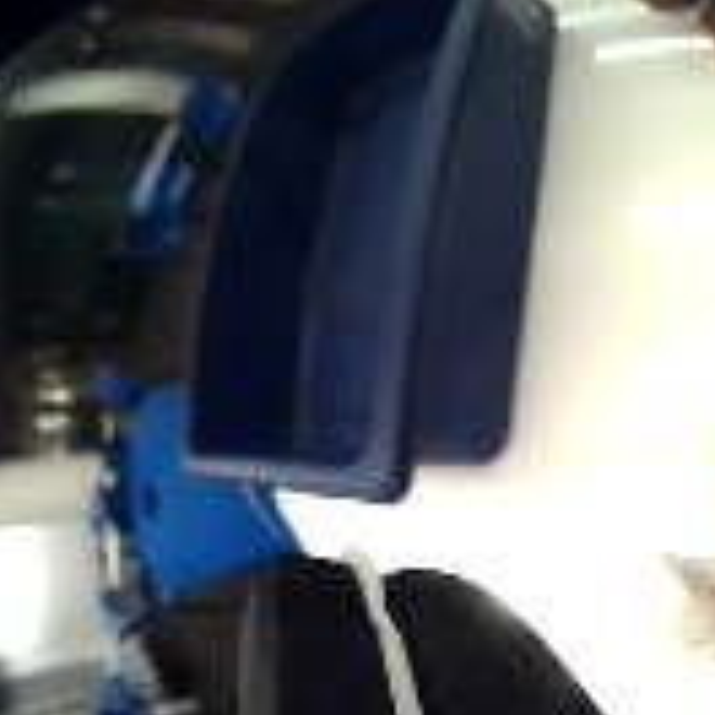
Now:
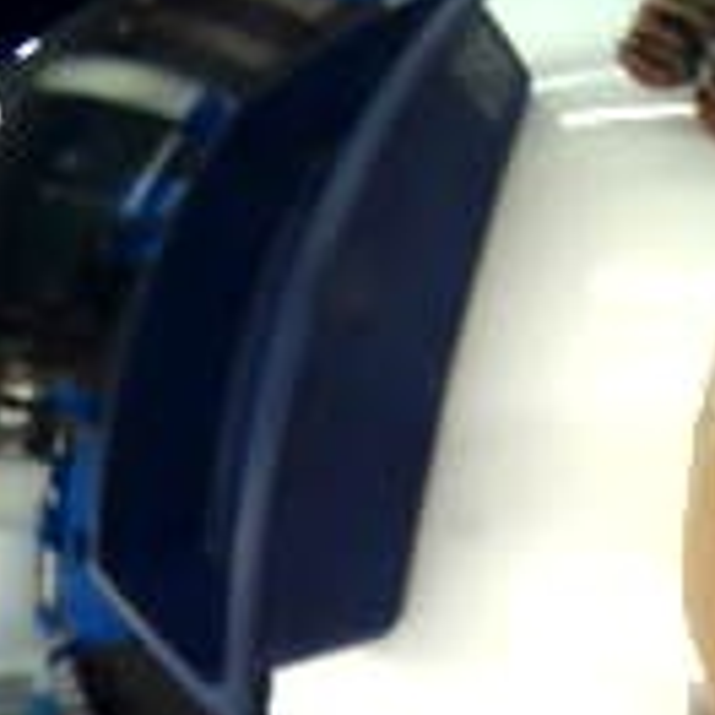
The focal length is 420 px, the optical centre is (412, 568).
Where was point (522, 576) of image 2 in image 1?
[615, 403]
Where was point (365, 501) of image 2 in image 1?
[473, 339]
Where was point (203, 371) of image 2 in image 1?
[283, 286]
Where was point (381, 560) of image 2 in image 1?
[488, 398]
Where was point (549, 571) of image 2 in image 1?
[639, 394]
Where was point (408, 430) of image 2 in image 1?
[501, 285]
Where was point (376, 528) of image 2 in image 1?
[483, 366]
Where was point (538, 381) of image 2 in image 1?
[605, 243]
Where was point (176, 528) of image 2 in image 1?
[269, 429]
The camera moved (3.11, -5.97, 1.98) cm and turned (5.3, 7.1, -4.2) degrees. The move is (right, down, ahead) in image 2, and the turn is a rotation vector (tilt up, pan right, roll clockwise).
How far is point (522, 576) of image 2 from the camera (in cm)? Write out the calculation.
Same point in image 1: (615, 403)
Lens distortion: too large to triangulate
Depth by eye ≈ 18.1 cm
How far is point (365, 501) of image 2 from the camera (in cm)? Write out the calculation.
Same point in image 1: (473, 339)
Lens distortion: too large to triangulate
Depth by eye ≈ 16.9 cm
